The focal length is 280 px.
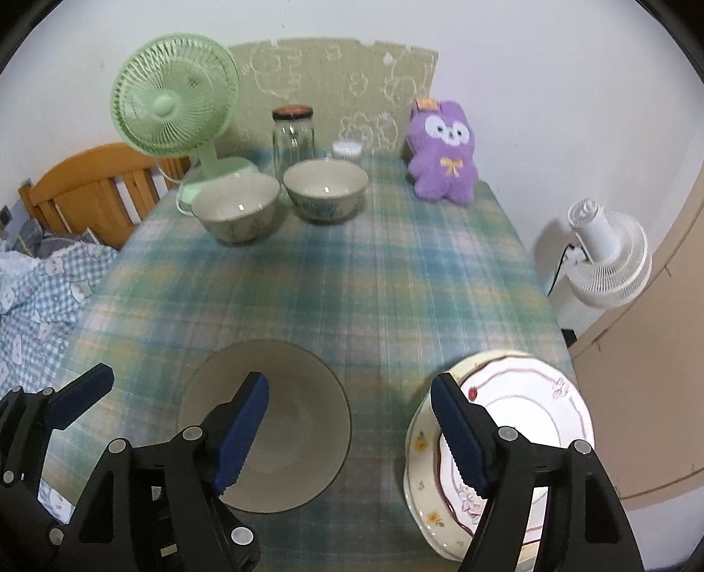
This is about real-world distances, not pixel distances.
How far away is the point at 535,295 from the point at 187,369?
46.8 cm

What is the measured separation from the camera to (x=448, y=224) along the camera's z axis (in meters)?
0.444

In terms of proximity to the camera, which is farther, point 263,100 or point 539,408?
point 263,100

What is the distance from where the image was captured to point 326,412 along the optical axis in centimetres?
17.2

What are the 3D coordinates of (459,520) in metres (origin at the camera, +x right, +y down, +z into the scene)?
(0.081, 0.171, 0.140)

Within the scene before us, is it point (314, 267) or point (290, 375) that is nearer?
point (290, 375)

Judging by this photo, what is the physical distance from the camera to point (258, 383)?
102 mm

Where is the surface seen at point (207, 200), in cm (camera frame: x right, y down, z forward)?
(-20.8, -12.7, 35.4)

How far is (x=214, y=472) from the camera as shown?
2.26 inches

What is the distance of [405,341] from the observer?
294 millimetres

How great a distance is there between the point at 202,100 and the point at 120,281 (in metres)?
0.291

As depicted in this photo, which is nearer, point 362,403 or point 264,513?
point 264,513

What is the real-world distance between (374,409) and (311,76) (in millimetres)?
586

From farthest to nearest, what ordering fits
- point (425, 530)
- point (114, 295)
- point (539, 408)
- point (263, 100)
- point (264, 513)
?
point (263, 100) → point (114, 295) → point (539, 408) → point (425, 530) → point (264, 513)

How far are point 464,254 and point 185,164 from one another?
2.148ft

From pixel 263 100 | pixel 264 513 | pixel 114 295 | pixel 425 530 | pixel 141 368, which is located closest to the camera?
pixel 264 513

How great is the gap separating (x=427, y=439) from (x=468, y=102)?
60.9 cm

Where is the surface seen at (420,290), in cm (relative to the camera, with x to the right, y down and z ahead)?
(8.6, 0.6, 34.2)

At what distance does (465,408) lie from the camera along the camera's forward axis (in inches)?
3.31

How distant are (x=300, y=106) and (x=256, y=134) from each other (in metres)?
0.173

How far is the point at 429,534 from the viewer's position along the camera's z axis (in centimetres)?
13.8

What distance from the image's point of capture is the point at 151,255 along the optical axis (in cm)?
35.7

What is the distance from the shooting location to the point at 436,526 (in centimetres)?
14.1
